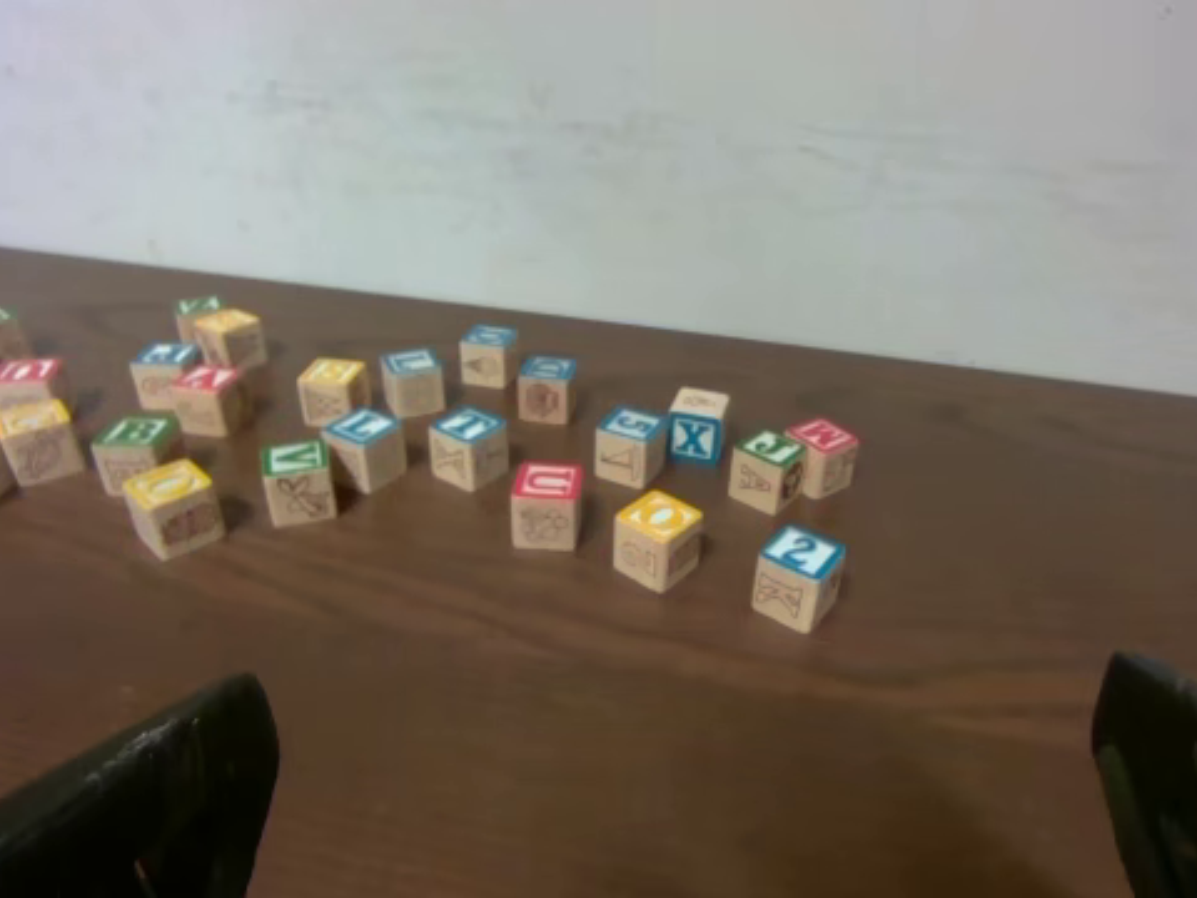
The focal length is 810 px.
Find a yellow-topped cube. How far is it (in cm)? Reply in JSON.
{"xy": [657, 522], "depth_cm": 36.3}
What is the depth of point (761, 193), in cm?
56.9
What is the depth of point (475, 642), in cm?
33.4
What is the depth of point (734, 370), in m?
0.573
